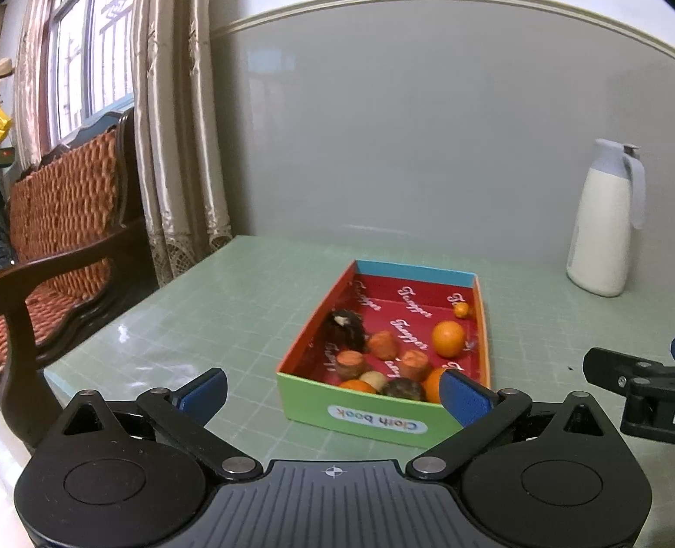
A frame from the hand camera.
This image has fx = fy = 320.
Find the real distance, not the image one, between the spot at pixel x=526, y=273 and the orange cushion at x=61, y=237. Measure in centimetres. 136.7 cm
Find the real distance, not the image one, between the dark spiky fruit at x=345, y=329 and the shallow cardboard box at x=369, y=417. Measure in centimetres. 11.5 cm
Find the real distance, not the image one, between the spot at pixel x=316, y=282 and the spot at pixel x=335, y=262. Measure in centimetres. 8.0 cm
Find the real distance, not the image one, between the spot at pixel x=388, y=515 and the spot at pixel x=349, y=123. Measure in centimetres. 65.5 cm
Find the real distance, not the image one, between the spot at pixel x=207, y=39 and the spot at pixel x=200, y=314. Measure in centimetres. 61.7 cm
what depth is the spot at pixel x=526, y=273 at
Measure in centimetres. 51.4 cm
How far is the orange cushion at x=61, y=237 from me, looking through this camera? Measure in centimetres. 84.2 cm
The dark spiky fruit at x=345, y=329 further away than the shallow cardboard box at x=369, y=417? Yep
